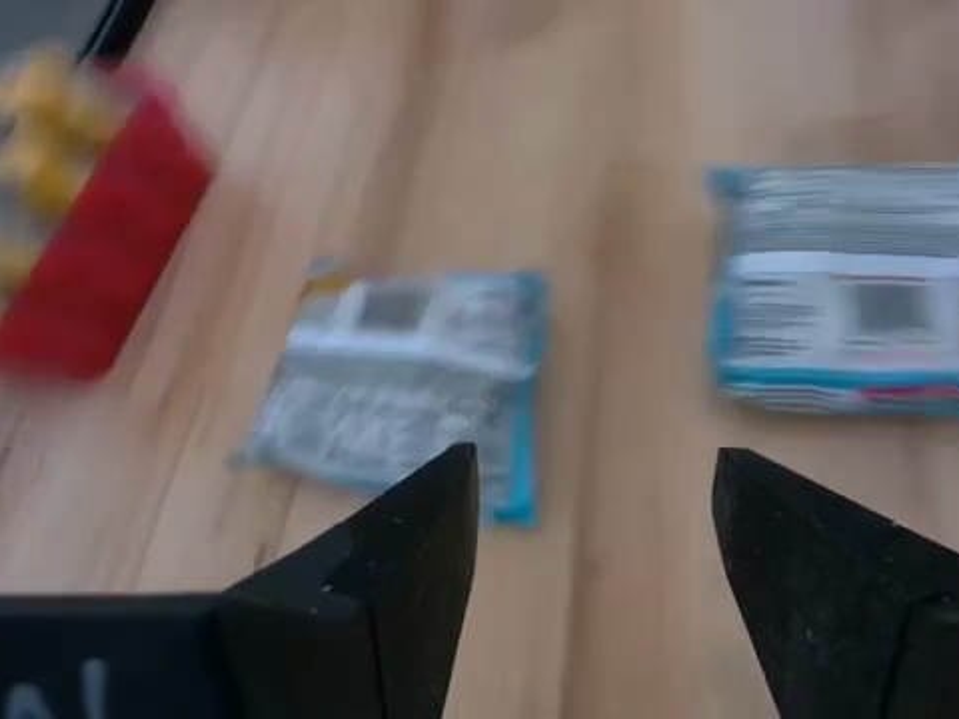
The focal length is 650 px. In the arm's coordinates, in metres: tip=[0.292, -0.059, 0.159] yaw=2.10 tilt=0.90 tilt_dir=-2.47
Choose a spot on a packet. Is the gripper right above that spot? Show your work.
Packet: pixel (882, 310)
Where the gripper would land: (653, 633)
Offset right in the image: about 0.101 m
Offset up in the image: about 0.109 m
Image right, in the arm's axes = (cos(yaw), sin(yaw)) = (cos(2.10), sin(2.10)) = (-0.505, 0.863)
Image up, in the arm's axes = (-sin(yaw), cos(yaw)) = (-0.863, -0.505)
Move = offset right * image right + offset up * image up = 0.101 * (-0.505, 0.863) + 0.109 * (-0.863, -0.505) = (-0.145, 0.032) m
Target = tip + move = (0.292, -0.059) + (-0.145, 0.032) = (0.147, -0.027) m
Length of the move = sqrt((-0.145)^2 + 0.032^2) = 0.148 m
Lined up (within 0.02 m)? 0.148 >= 0.02, so no
